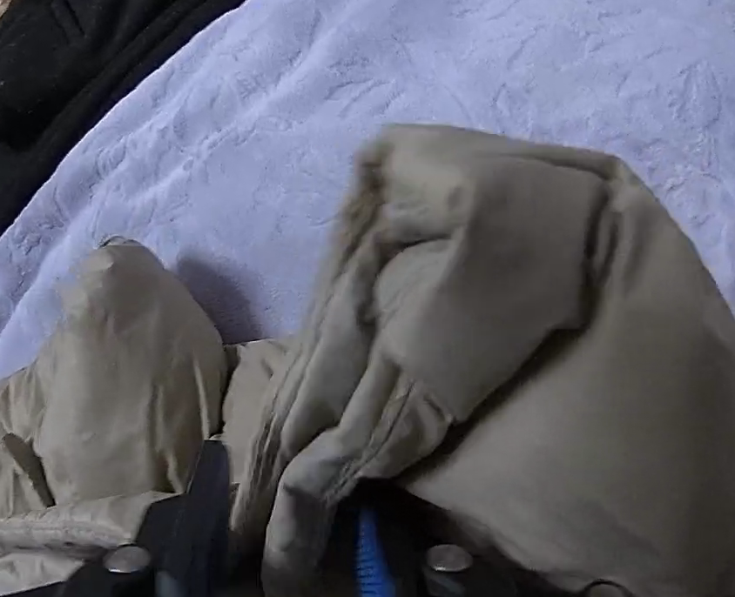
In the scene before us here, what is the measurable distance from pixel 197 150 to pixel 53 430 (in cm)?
16.1

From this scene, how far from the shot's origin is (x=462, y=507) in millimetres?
89

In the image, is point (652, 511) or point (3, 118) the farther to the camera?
point (3, 118)

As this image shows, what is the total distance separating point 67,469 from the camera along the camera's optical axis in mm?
177

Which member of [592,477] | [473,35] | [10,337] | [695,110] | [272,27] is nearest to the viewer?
[592,477]

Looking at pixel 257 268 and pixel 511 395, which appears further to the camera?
pixel 257 268

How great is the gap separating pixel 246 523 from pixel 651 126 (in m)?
0.173

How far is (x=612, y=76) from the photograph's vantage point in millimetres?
170

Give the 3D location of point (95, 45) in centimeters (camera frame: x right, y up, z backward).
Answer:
(-19.9, 19.8, -33.7)

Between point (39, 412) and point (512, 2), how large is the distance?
11.76 inches

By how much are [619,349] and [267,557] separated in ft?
0.250

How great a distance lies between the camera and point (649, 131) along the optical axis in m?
0.160

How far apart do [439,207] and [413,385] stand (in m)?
0.028

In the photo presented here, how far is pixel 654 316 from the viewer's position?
0.274 feet

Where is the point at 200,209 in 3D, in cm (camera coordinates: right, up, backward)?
(-8.2, 4.5, -25.3)

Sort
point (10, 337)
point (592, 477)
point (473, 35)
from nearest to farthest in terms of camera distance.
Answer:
point (592, 477), point (473, 35), point (10, 337)

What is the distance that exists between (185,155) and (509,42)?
175 millimetres

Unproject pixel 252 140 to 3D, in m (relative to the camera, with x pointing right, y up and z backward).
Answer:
(-0.054, 0.078, -0.249)

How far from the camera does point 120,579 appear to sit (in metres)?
0.065

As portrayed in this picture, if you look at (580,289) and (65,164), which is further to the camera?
(65,164)

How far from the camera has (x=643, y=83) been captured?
0.538 ft

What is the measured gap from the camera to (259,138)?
0.810 ft

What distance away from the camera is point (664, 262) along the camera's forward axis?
86 millimetres
